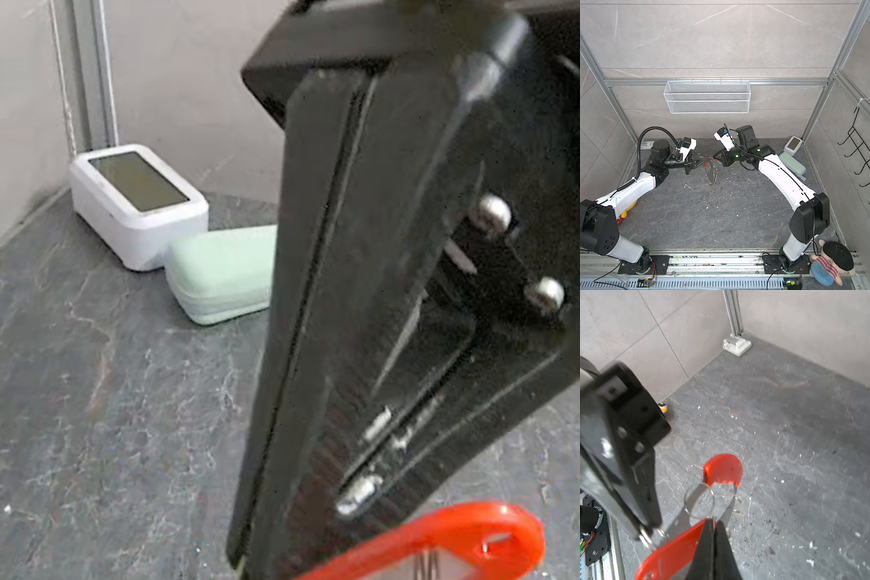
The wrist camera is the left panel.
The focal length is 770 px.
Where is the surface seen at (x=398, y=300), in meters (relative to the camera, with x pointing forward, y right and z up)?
(0.115, 0.017, -0.001)

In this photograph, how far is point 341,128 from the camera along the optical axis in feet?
0.411

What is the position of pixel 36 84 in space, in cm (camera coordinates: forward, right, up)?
(76.5, -22.6, 18.2)

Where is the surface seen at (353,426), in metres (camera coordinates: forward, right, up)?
(0.120, 0.011, -0.019)

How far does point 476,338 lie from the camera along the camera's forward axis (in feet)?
0.473

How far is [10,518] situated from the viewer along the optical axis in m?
0.496

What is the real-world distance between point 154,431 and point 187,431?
21 mm

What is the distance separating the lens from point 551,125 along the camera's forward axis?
0.377ft

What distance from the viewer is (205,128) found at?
82.1 cm

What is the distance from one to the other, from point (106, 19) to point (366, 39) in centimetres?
71.9

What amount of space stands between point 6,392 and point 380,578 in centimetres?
49.6

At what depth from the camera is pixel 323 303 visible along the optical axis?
11.9 centimetres

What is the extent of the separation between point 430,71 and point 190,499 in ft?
1.381

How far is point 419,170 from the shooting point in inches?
4.34

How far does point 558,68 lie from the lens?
0.115 metres

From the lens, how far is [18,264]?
0.697 meters

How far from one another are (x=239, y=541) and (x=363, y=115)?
64 mm
